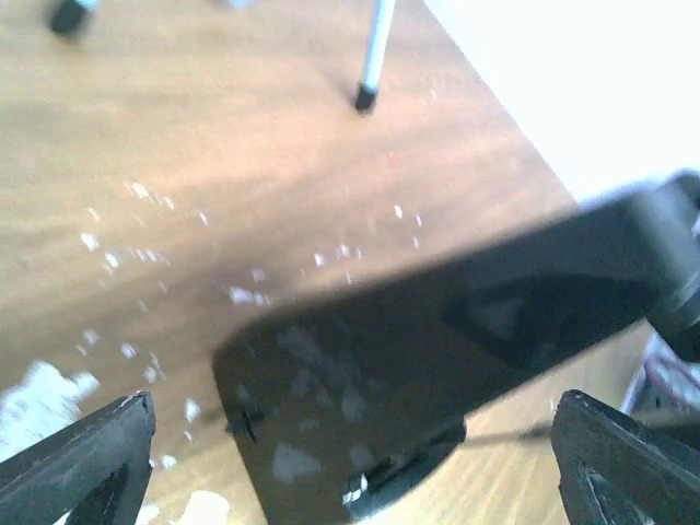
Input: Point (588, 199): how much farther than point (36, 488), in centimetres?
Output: Roughly 54.8 cm farther from the camera.
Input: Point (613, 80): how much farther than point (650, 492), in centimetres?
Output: Roughly 49.2 cm farther from the camera.
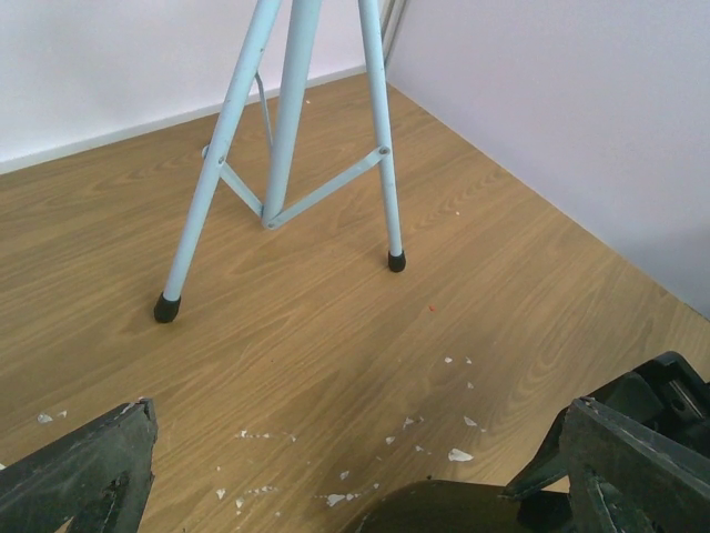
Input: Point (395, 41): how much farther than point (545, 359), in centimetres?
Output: Roughly 30.2 cm farther from the camera.
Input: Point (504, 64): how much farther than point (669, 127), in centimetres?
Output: Roughly 11.1 cm farther from the camera.
